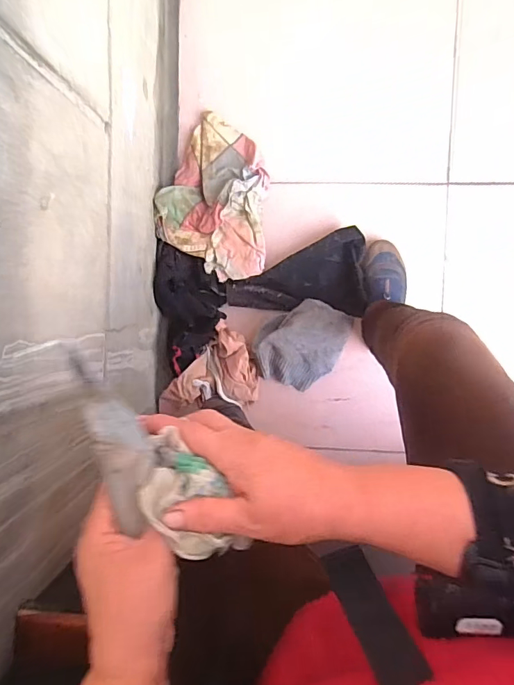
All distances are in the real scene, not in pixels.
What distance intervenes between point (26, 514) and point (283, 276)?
2.225ft

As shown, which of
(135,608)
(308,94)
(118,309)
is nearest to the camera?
(135,608)

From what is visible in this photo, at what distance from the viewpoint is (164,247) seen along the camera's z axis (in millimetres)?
1001

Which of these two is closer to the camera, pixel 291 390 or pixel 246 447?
pixel 246 447

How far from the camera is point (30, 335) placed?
1.838 feet

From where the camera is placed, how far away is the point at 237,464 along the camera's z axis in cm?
29.0

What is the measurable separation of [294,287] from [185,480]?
760mm

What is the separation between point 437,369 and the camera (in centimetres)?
52.6

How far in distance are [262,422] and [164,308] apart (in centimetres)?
35.4

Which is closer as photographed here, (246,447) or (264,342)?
(246,447)

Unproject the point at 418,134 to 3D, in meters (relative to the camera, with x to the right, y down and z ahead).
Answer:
(0.382, -0.492, 1.057)

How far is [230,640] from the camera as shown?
0.44 metres

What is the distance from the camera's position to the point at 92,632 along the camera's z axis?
27.4cm

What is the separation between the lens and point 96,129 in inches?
27.67

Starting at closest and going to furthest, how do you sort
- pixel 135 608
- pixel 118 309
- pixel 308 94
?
pixel 135 608, pixel 118 309, pixel 308 94

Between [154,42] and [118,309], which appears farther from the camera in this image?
[154,42]

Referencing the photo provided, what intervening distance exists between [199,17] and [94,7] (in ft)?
1.31

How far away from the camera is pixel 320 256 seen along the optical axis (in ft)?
3.29

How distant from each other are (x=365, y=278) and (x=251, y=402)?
388mm

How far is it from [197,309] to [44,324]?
45.9cm

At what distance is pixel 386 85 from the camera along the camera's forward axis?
1.06m

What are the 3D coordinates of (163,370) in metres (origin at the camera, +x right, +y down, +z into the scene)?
(-0.228, 0.069, 1.090)

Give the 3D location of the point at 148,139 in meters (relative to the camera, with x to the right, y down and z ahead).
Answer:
(-0.226, -0.426, 0.937)
